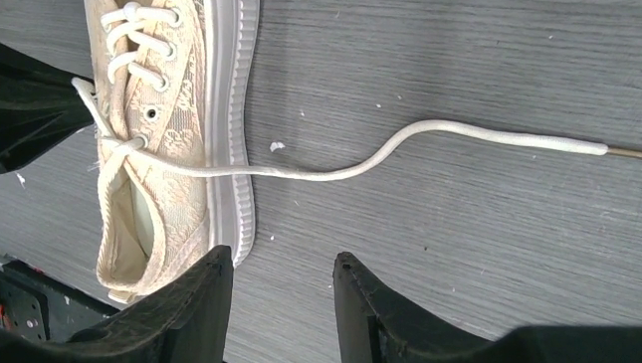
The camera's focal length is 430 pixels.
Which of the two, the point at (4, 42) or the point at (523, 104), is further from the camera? the point at (4, 42)
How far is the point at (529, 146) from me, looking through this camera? about 211 mm
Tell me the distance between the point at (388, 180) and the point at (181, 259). about 124 mm
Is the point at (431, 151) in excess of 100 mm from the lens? yes
